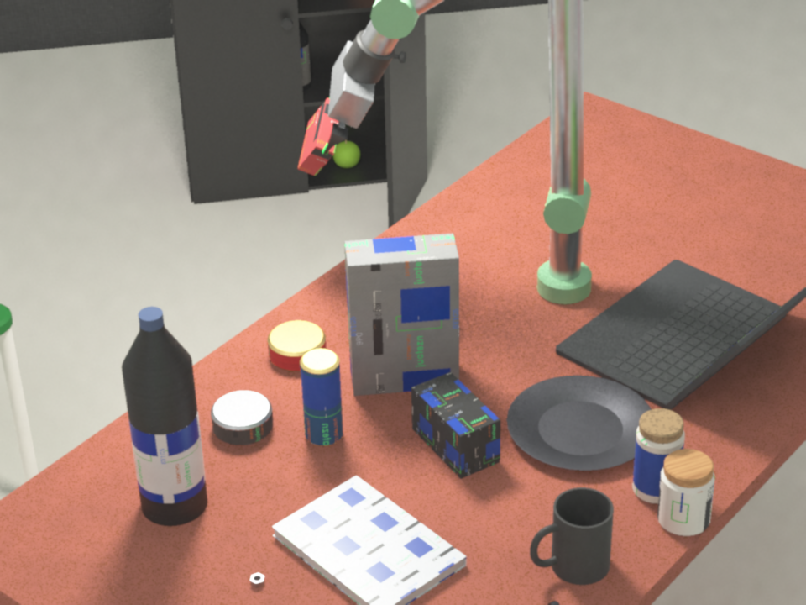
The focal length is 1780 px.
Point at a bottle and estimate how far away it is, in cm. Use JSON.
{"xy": [164, 424], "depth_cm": 222.6}
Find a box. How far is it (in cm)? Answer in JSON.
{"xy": [402, 312], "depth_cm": 245.9}
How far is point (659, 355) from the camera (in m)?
2.580
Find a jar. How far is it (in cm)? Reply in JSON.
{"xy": [654, 449], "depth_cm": 228.2}
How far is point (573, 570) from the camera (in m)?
2.211
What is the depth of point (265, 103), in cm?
433.6
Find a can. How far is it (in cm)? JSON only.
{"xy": [294, 343], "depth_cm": 258.3}
